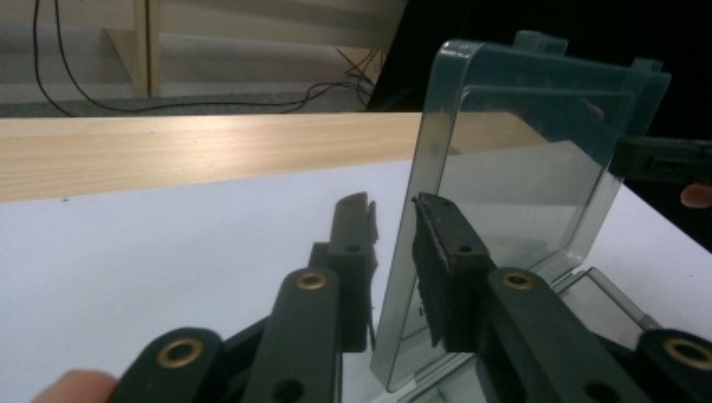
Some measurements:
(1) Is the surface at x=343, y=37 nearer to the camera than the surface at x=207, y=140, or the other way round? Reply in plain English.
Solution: Pretty sure it's the surface at x=207, y=140.
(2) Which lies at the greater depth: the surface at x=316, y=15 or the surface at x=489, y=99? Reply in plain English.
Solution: The surface at x=316, y=15 sits farther back.
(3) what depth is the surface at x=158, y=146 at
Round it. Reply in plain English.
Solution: Depth: 27 centimeters.
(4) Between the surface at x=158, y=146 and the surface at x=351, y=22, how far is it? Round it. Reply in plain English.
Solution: About 148 centimeters.
